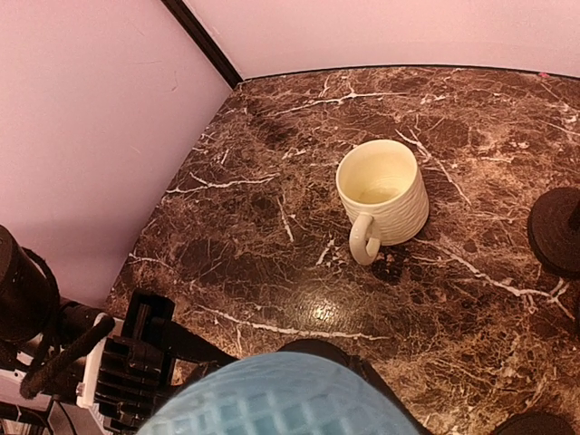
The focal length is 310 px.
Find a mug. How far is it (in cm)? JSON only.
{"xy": [379, 180], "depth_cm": 35.7}
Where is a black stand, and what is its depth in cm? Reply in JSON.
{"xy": [545, 230], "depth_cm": 25.1}
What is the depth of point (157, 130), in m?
0.659
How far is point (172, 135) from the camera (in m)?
0.695
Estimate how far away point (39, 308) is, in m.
0.146
